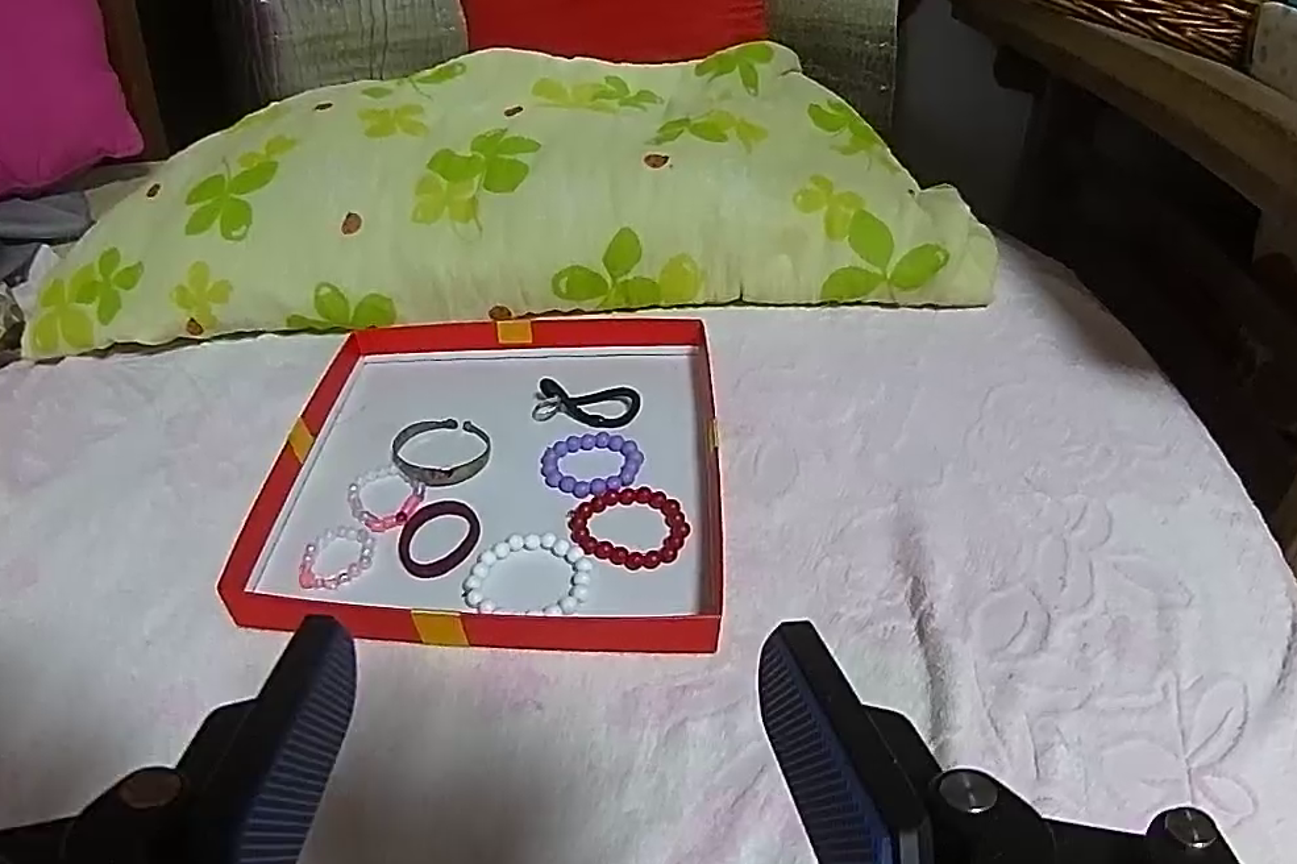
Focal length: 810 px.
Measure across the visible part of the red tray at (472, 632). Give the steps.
True size: about 28.2 cm
Edge pixels: (261, 487), (719, 487)
Size in the image = 719 - 261 = 458 px
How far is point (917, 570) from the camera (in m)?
0.42
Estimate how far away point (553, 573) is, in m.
0.44
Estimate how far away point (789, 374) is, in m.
0.57
